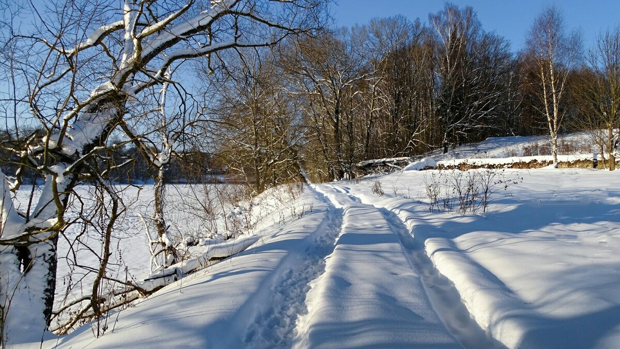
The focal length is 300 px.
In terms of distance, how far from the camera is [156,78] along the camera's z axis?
152 inches

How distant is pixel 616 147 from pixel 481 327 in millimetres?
19879

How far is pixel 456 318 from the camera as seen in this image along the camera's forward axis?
2676 mm

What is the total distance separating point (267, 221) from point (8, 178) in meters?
6.57

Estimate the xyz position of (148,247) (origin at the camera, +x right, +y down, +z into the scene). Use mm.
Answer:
(-6061, 2736, 11070)

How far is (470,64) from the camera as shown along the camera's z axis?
26844 mm

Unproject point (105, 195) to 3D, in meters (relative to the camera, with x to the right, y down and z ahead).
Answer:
(-2.93, 0.30, 4.24)

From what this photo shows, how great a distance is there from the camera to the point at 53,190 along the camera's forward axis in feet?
10.0

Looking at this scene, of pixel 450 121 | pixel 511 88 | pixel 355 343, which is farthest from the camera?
pixel 511 88

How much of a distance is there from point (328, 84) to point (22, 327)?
19512 mm

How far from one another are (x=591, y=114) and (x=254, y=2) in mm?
18308

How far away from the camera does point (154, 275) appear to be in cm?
503

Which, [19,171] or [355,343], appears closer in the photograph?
[355,343]

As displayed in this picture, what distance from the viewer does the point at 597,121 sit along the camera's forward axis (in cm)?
1497

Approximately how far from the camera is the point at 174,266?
5.25 m

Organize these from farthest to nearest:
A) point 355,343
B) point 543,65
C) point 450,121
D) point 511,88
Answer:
1. point 511,88
2. point 450,121
3. point 543,65
4. point 355,343

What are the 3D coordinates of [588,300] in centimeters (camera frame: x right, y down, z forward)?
(233, 105, 247)

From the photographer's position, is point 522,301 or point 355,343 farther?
point 522,301

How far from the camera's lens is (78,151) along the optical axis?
3721 millimetres

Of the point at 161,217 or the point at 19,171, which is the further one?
the point at 161,217

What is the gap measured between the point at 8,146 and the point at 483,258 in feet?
19.1

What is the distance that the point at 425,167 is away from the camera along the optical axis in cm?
1867

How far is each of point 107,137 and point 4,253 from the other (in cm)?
171
